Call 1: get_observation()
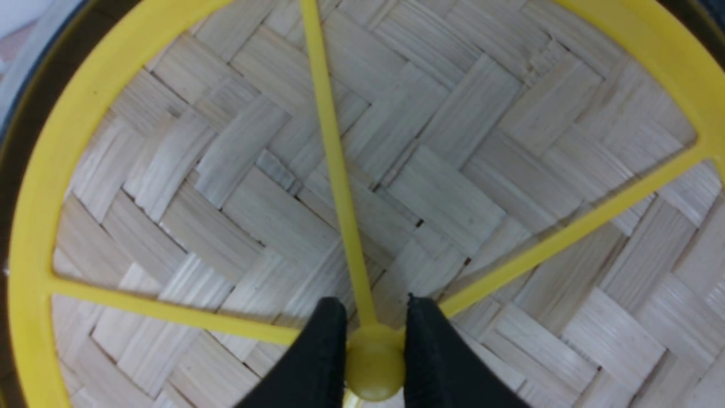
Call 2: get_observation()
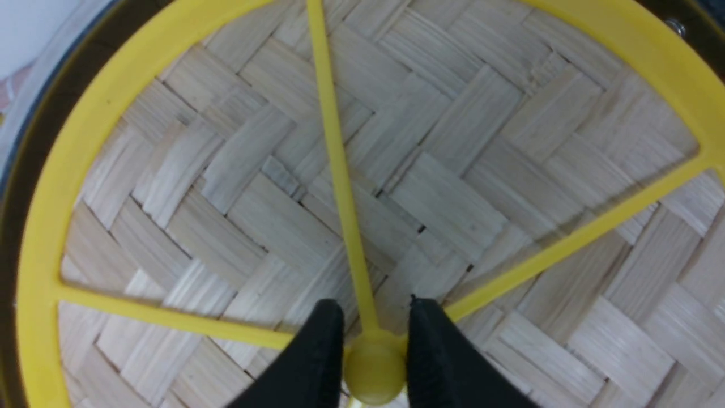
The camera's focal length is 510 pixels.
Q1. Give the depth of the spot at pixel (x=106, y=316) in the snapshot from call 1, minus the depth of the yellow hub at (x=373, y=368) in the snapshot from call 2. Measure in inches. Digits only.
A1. 1.3

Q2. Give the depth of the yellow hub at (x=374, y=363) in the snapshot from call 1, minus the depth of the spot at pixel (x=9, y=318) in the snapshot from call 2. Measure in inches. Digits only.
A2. -1.0

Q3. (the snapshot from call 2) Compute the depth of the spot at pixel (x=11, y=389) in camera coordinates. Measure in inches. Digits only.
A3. 5.4

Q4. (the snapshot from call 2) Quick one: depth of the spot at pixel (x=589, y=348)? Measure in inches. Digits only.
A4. 4.7

